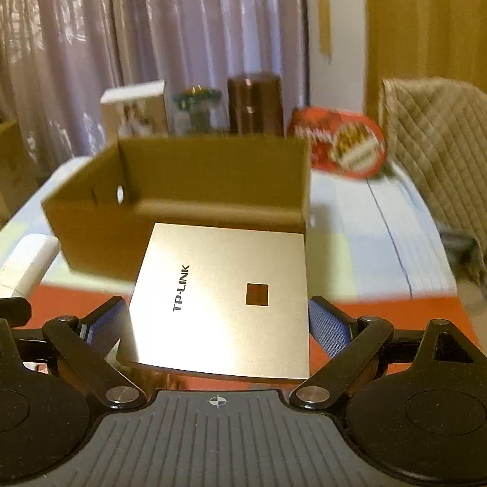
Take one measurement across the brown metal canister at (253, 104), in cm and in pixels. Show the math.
Physical size: about 10.6 cm
Edge pixels: (228, 106), (282, 103)
Size in the image = sqrt((282 - 228)^2 + (106 - 103)^2) = 54 px
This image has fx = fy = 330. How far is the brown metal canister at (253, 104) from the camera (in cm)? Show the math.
Depth = focal length * physical size / size in the image = 330 * 10.6 / 54 = 64.8 cm
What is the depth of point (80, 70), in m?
1.436
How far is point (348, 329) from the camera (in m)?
0.094
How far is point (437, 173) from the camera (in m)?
0.634
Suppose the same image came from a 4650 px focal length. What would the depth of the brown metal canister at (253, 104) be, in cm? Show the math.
Depth = focal length * physical size / size in the image = 4650 * 10.6 / 54 = 912.8 cm
